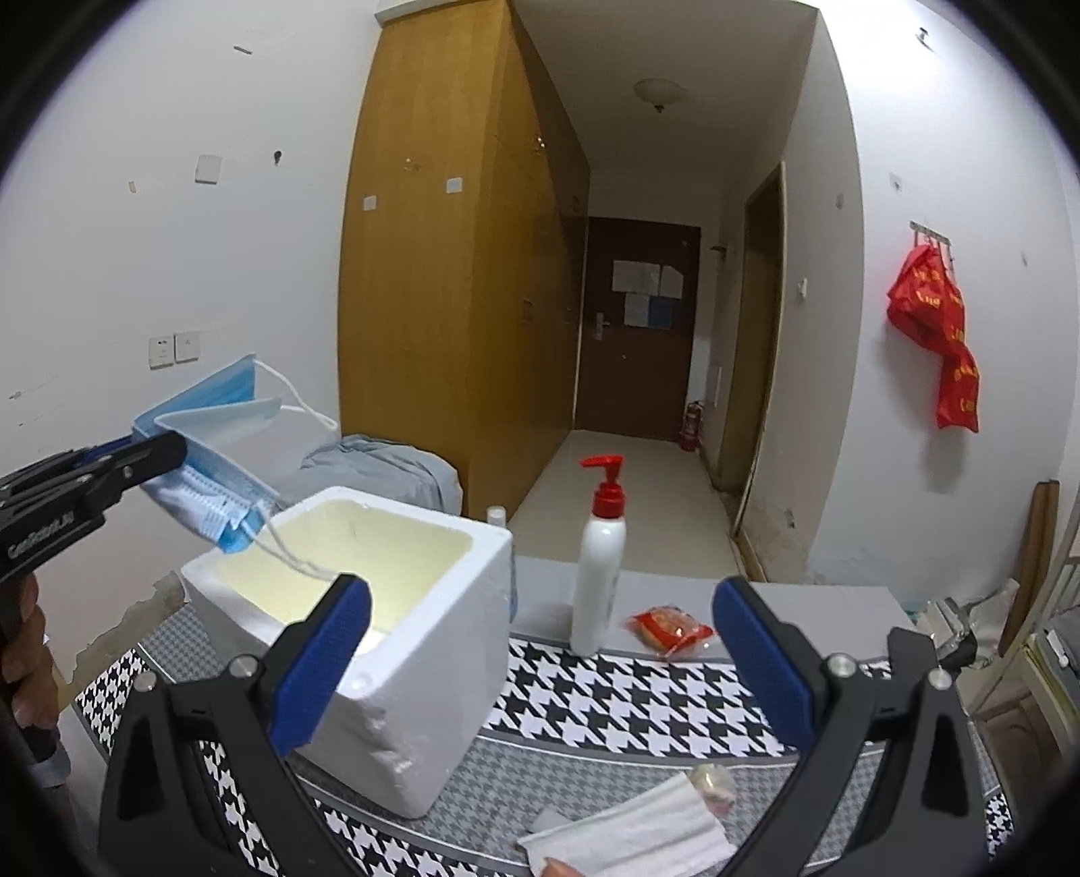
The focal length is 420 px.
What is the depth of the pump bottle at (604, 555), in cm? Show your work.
Actual size ≈ 3.7 cm
Opposite edges: (579, 554), (622, 557)
Apparent size = √((622 − 579)² + (557 − 554)²) = 43 px
Depth = focal length × actual size / apparent size = 420 × 3.7 / 43 = 36.1 cm
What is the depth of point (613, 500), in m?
0.344
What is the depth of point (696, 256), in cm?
320.8
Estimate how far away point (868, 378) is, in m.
0.967
